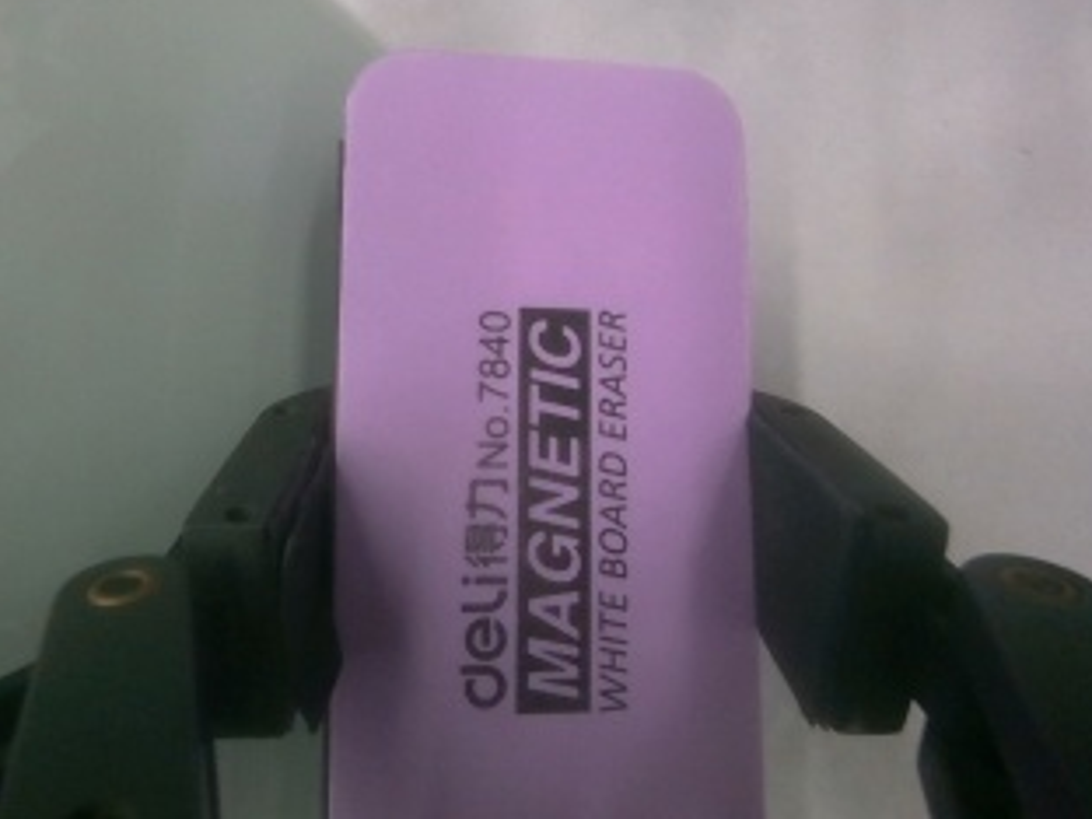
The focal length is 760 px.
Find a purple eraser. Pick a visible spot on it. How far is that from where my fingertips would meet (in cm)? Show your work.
Where the fingertips would meet: pixel (523, 450), depth ≈ 11.4 cm
Purple eraser: pixel (547, 687), depth ≈ 7.6 cm
Forward = object depth − fingertip depth = 7.6 − 11.4 = -3.8 cm
Right of the fingertips ≈ -0.1 cm
Down from the fingertips ≈ 2.1 cm
Total distance = √(forward² + right² + down²) = √((-3.8)² + (-0.1)² + 2.1²) = 4.3 cm
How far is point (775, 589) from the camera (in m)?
0.078
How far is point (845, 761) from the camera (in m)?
0.123
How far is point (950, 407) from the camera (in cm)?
13.8
